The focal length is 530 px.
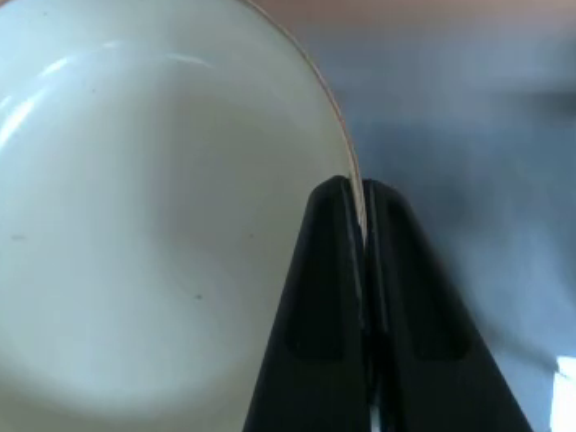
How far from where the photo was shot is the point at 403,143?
0.936 metres

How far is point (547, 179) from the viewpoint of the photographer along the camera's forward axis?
847 mm

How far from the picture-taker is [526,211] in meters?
0.863

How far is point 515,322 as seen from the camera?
2.894ft

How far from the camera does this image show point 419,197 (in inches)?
36.52

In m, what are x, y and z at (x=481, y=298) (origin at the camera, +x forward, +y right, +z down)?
(0.898, 0.332, 0.141)

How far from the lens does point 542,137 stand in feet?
2.777

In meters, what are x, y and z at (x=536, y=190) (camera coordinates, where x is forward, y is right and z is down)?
(0.855, 0.410, -0.042)

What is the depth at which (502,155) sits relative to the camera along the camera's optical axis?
2.864ft

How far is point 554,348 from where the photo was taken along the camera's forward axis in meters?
0.863

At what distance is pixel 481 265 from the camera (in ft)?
2.942

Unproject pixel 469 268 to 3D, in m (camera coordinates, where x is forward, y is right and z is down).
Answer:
(0.904, 0.314, 0.091)
